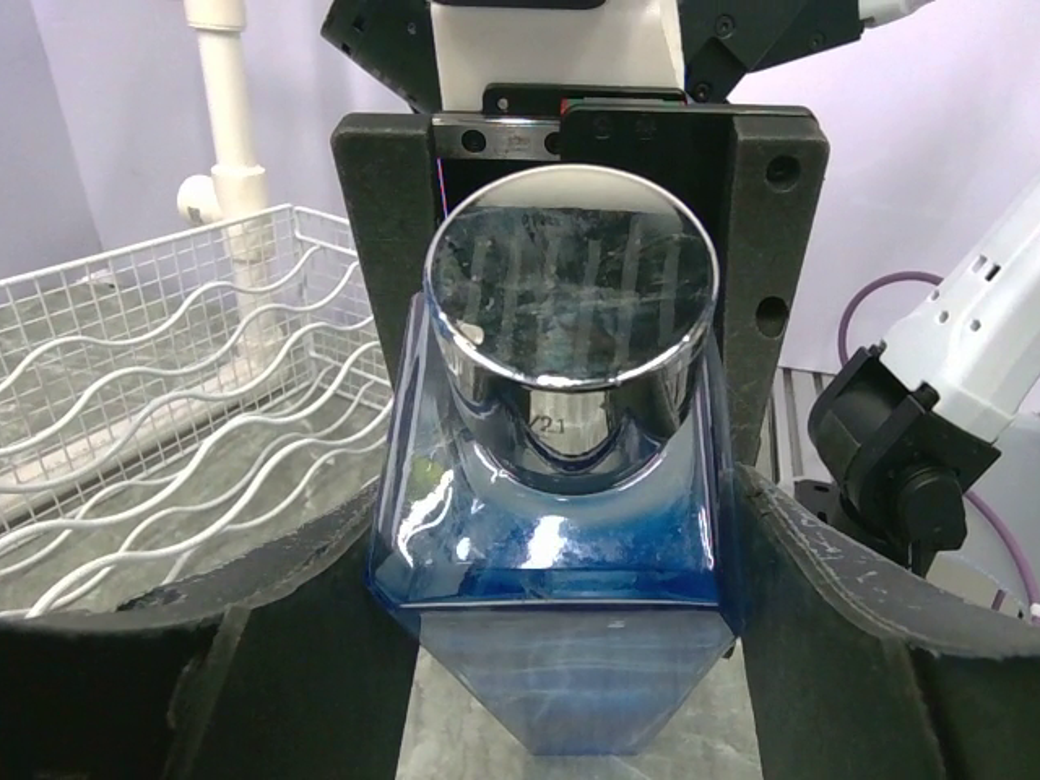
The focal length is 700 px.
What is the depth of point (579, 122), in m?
0.160
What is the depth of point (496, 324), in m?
0.086
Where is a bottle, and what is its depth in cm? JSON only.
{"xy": [554, 507], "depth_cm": 9.7}
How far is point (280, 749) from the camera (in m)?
0.076
